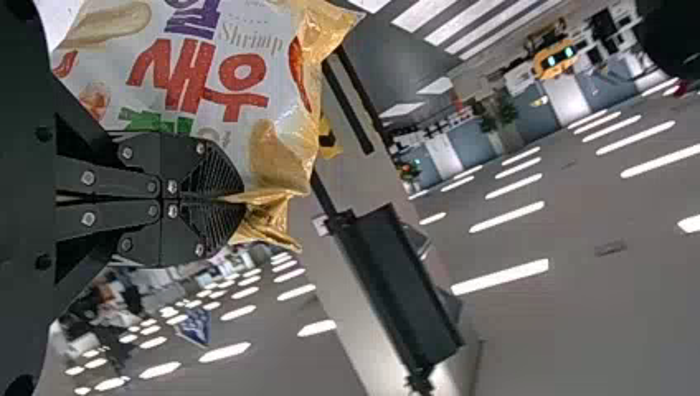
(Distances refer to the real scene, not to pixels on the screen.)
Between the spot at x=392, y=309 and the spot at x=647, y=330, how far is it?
About 1.88 m.

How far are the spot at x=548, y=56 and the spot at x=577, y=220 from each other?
About 2.84 m.

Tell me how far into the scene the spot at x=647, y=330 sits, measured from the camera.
About 2.26 m.

